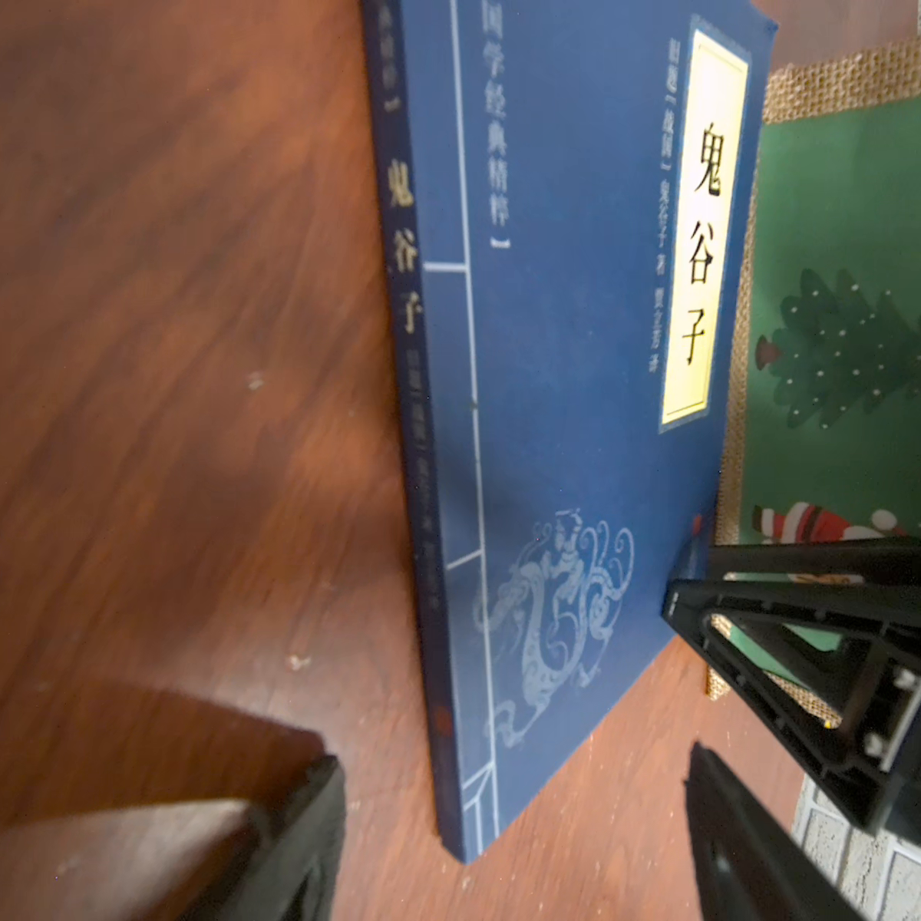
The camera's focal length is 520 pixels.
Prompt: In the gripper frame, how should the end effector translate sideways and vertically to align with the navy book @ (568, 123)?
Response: Right: 0.4 inches; up: 3.9 inches.

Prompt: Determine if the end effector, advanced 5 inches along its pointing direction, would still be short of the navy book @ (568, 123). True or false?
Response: False.

